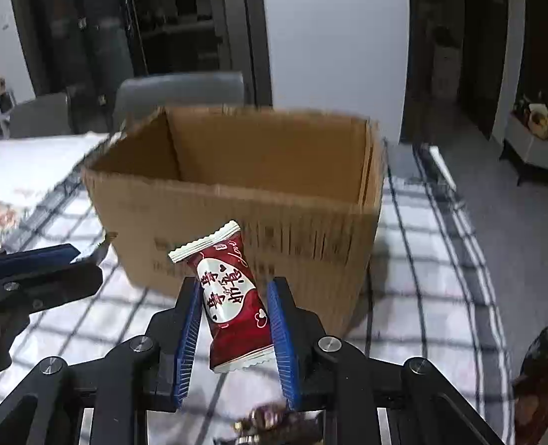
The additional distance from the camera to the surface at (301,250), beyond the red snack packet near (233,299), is 8.4 cm.
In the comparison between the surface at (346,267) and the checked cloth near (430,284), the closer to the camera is the surface at (346,267).
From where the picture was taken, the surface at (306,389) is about 7.0 cm away.
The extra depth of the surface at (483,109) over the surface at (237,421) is 198.7 cm.
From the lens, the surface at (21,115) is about 72.2 cm away.
